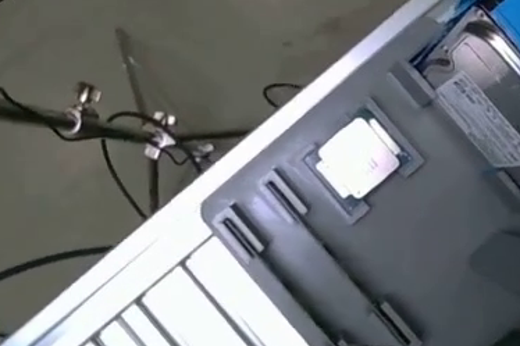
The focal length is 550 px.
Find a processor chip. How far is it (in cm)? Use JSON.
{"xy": [362, 156], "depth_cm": 35.6}
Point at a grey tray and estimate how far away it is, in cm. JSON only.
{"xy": [466, 220], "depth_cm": 36.9}
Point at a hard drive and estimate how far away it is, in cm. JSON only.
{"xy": [516, 116], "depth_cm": 25.9}
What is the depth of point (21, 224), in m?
1.220
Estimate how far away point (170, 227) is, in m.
0.373
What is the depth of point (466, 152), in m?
0.370
